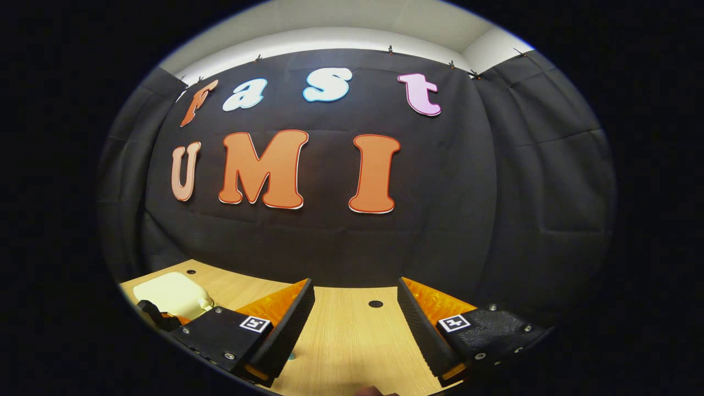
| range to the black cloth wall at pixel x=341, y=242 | 24.8 inches |
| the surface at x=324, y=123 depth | 23.1 inches |
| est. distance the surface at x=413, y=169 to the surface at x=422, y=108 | 12.3 inches |
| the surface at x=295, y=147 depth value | 22.6 inches |
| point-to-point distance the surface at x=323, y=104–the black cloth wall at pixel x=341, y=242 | 23.9 inches |
